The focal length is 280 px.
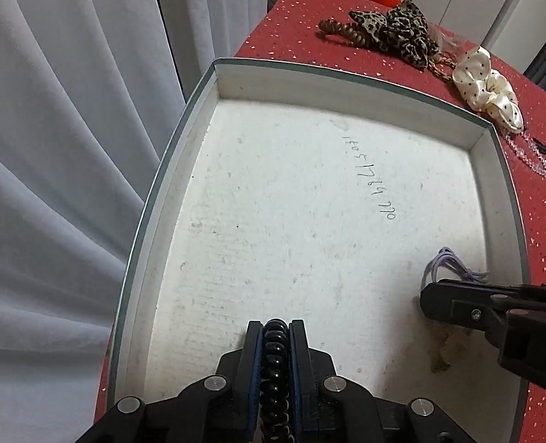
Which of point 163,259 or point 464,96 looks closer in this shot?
point 163,259

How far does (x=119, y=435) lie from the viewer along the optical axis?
47 mm

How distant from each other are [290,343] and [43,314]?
330 mm

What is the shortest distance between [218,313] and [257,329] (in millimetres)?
34

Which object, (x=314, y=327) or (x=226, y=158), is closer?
(x=314, y=327)

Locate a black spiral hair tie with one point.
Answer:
(279,383)

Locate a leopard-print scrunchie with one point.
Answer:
[402, 28]

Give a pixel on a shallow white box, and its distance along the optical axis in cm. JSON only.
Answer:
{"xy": [347, 82], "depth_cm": 16.7}

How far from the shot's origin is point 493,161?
0.15 m

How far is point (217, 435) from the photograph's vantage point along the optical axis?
0.06 m

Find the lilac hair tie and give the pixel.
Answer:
[448, 264]

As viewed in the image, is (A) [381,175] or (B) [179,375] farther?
(A) [381,175]

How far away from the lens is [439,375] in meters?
0.12

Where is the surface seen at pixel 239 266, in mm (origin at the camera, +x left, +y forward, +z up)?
(17, 142, -23)

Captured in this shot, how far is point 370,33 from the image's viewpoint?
22.4 cm

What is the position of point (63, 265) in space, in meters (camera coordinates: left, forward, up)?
(0.246, 0.260, -0.043)

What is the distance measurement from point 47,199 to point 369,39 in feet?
1.21

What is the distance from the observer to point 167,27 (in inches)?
16.80

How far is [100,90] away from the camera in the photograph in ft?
0.82

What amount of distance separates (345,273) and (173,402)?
0.338ft

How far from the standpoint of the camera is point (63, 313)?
0.29 m
